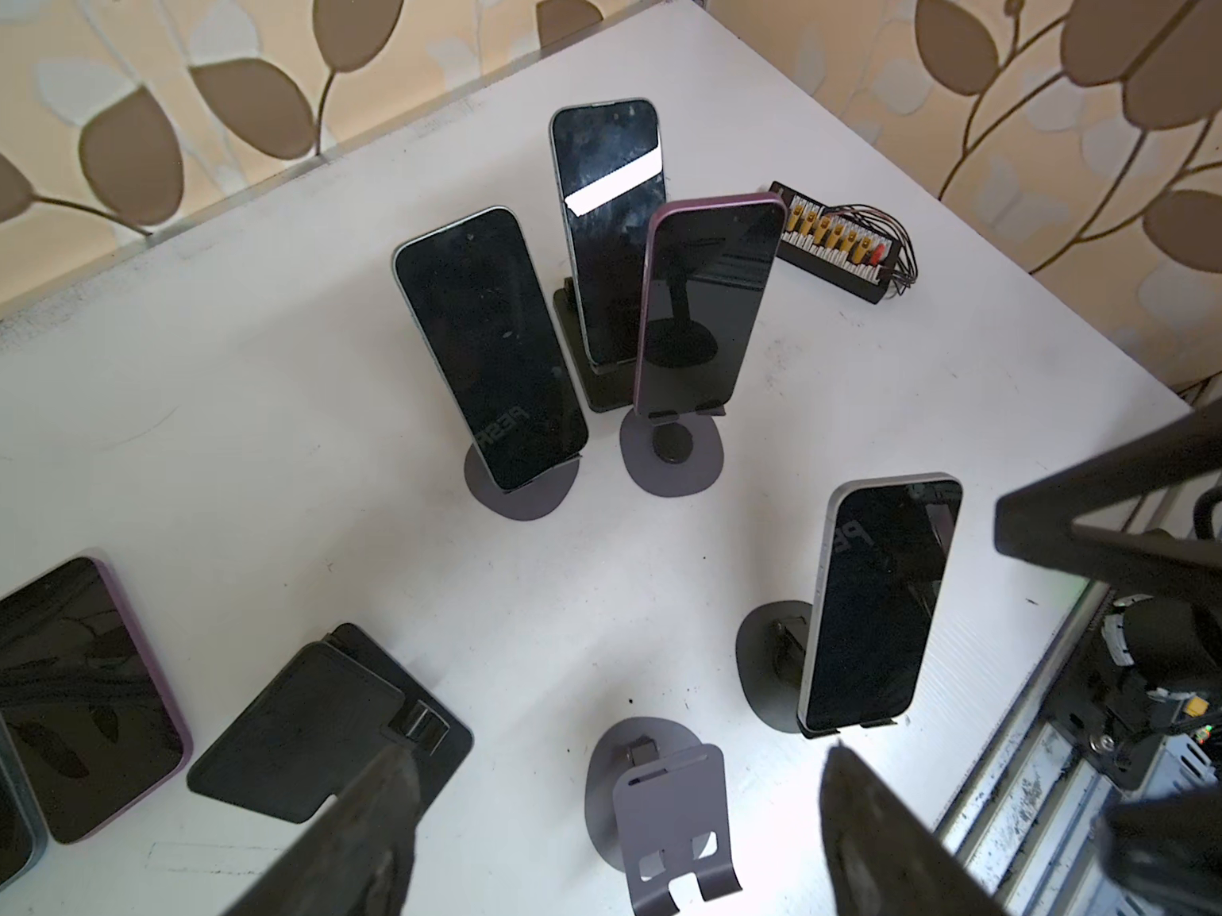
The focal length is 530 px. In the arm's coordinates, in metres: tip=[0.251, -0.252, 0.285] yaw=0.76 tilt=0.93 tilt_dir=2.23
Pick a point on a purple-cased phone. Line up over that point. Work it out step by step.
Purple-cased phone: pixel (703, 305)
Spot straight below the gripper: (566, 755)
Error right in the image ~ 0.063 m
Error up in the image ~ 0.215 m
Image right, in the arm's axes = (cos(yaw), sin(yaw)) = (cos(0.76), sin(0.76)) = (0.725, 0.689)
Image up, in the arm's axes = (-sin(yaw), cos(yaw)) = (-0.689, 0.725)
Move = error right * image right + error up * image up = 0.063 * (0.725, 0.689) + 0.215 * (-0.689, 0.725) = (-0.102, 0.199) m
Target = tip + move = (0.251, -0.252) + (-0.102, 0.199) = (0.149, -0.053) m
Distance to move = sqrt((-0.102)**2 + 0.199**2) = 0.224 m
Lined up before moving (within 0.02 m)? 0.224 >= 0.02, so no
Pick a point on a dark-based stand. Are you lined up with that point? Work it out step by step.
Dark-based stand: pixel (769, 660)
Spot straight below the gripper: (566, 755)
Error right in the image ~ 0.139 m
Error up in the image ~ 0.054 m
Image right, in the arm's axes = (cos(yaw), sin(yaw)) = (cos(0.76), sin(0.76)) = (0.725, 0.689)
Image up, in the arm's axes = (-sin(yaw), cos(yaw)) = (-0.689, 0.725)
Move = error right * image right + error up * image up = 0.139 * (0.725, 0.689) + 0.054 * (-0.689, 0.725) = (0.064, 0.135) m
Target = tip + move = (0.251, -0.252) + (0.064, 0.135) = (0.315, -0.117) m
Distance to move = sqrt(0.064**2 + 0.135**2) = 0.149 m
Lined up (within 0.02 m)? 0.149 >= 0.02, so no
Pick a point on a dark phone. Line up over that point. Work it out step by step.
Dark phone: pixel (492, 345)
Spot straight below the gripper: (566, 755)
Error right in the image ~ -0.055 m
Error up in the image ~ 0.197 m
Image right, in the arm's axes = (cos(yaw), sin(yaw)) = (cos(0.76), sin(0.76)) = (0.725, 0.689)
Image up, in the arm's axes = (-sin(yaw), cos(yaw)) = (-0.689, 0.725)
Move = error right * image right + error up * image up = -0.055 * (0.725, 0.689) + 0.197 * (-0.689, 0.725) = (-0.176, 0.105) m
Target = tip + move = (0.251, -0.252) + (-0.176, 0.105) = (0.075, -0.147) m
Distance to move = sqrt((-0.176)**2 + 0.105**2) = 0.205 m
Lined up before moving (within 0.02 m)? 0.205 >= 0.02, so no
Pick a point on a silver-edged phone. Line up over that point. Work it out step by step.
Silver-edged phone: pixel (880, 601)
Spot straight below the gripper: (566, 755)
Error right in the image ~ 0.159 m
Error up in the image ~ 0.068 m
Image right, in the arm's axes = (cos(yaw), sin(yaw)) = (cos(0.76), sin(0.76)) = (0.725, 0.689)
Image up, in the arm's axes = (-sin(yaw), cos(yaw)) = (-0.689, 0.725)
Move = error right * image right + error up * image up = 0.159 * (0.725, 0.689) + 0.068 * (-0.689, 0.725) = (0.068, 0.159) m
Target = tip + move = (0.251, -0.252) + (0.068, 0.159) = (0.319, -0.093) m
Distance to move = sqrt(0.068**2 + 0.159**2) = 0.173 m
Lined up before moving (within 0.02 m)? 0.173 >= 0.02, so no
